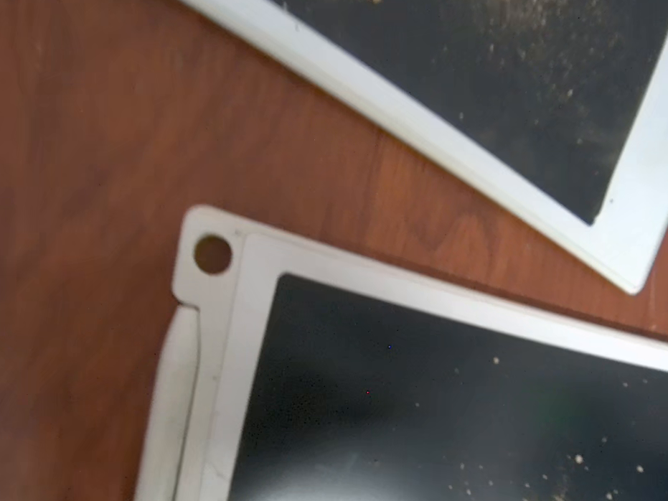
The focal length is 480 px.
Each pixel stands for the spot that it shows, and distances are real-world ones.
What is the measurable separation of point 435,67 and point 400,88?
0.037 ft

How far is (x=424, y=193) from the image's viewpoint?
12.8cm

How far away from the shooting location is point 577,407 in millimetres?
142

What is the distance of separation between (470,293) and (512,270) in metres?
0.02

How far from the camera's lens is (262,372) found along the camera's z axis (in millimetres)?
113

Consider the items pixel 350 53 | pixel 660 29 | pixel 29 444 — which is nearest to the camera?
pixel 29 444

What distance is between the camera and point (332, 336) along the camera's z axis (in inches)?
4.67

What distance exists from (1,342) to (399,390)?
0.297ft

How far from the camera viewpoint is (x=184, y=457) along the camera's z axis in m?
0.11

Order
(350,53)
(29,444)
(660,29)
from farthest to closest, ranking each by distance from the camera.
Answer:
(660,29) → (350,53) → (29,444)

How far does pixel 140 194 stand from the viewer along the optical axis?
0.352ft

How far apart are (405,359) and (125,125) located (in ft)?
0.27

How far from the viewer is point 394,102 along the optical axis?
123 millimetres

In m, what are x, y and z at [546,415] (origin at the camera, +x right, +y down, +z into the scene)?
(0.065, 0.047, 0.139)

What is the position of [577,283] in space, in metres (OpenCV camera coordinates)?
(0.073, 0.010, 0.142)

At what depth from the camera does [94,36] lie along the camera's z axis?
10.6 centimetres

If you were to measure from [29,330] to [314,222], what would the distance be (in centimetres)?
6.5

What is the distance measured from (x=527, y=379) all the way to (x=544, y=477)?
31 mm

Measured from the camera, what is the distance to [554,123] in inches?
5.39

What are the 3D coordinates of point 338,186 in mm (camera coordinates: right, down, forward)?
(1, -13, 121)

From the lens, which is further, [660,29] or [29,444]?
[660,29]

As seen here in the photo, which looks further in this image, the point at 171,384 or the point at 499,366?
the point at 499,366

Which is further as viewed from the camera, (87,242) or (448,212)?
(448,212)
